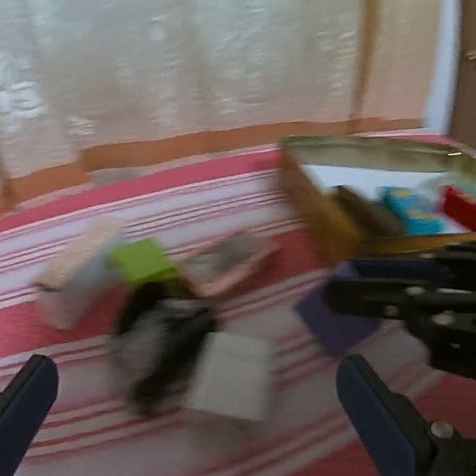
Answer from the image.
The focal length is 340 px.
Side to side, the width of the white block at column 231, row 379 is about 3.7 cm.
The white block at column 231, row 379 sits 15.7 cm from the camera.
